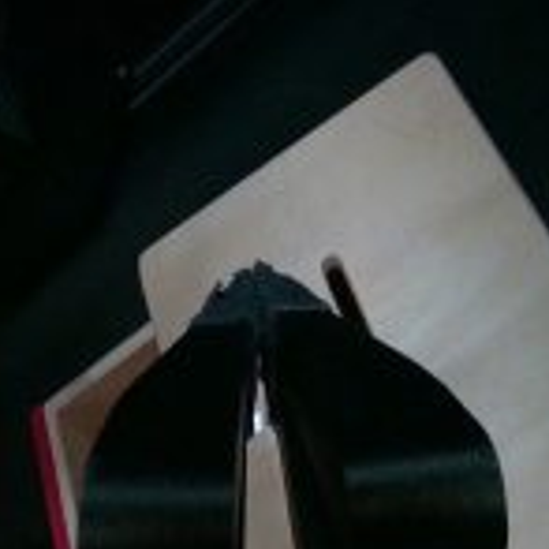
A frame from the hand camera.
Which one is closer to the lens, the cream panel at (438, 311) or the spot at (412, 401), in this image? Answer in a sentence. The spot at (412, 401) is in front.
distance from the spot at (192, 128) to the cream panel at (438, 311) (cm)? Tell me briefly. Roughly 26.7 cm.
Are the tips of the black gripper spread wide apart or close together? The gripper's tips are close together.
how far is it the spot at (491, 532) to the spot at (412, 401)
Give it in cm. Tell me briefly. Around 1.6 cm, point to point.
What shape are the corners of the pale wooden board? Rounded
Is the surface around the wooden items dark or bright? The surface around them is very dark.
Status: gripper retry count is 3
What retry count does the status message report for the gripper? The gripper retry count is 3.
